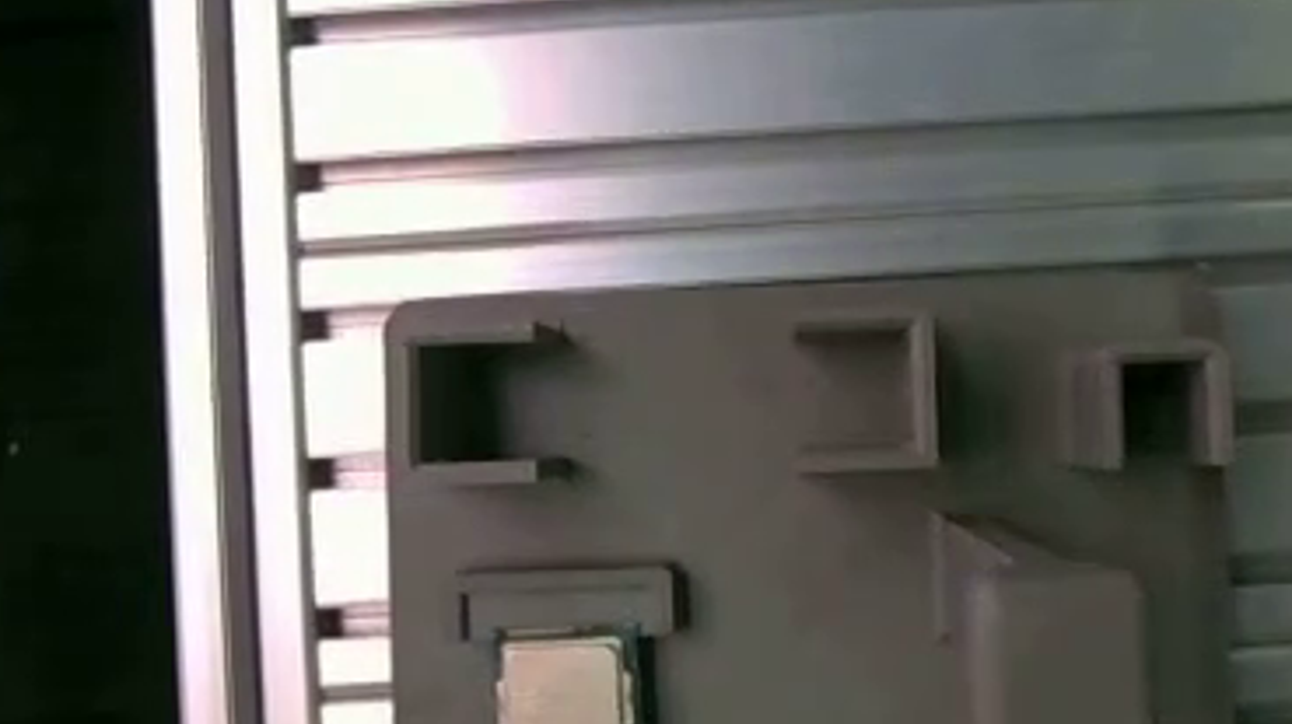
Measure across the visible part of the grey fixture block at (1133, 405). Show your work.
Physical size ≈ 4.0 cm
Edges: (1064, 408), (1229, 402)
Size in pixels = √((1229 − 1064)² + (408 − 402)²) = 165 px
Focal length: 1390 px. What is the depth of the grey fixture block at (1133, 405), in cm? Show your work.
Depth = focal length × physical size / size in pixels = 1390 × 4.0 / 165 = 33.7 cm
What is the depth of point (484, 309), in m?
0.37
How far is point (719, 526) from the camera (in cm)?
36.2
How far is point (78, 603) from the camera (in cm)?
121.4
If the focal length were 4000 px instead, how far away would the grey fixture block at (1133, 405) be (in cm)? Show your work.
Depth = focal length × physical size / size in pixels = 4000 × 4.0 / 165 = 97.0 cm
